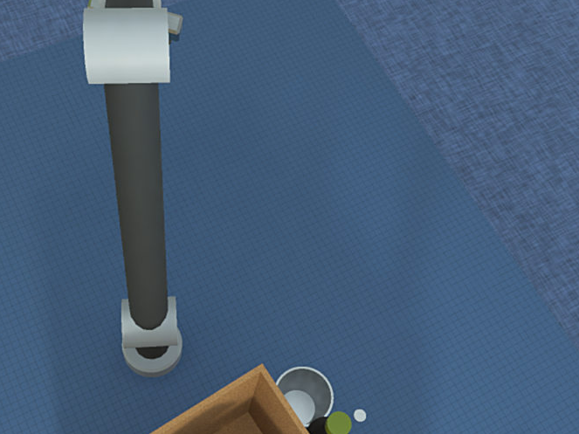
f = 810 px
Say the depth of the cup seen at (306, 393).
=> approximately 122.1 centimeters
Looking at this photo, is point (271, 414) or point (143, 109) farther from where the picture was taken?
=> point (271, 414)
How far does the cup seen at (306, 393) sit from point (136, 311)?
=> approximately 31.8 centimeters
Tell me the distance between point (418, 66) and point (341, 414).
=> approximately 151.2 centimeters
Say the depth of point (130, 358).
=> approximately 118.1 centimeters
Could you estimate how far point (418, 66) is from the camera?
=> approximately 230.6 centimeters
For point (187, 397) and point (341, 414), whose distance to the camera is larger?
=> point (187, 397)
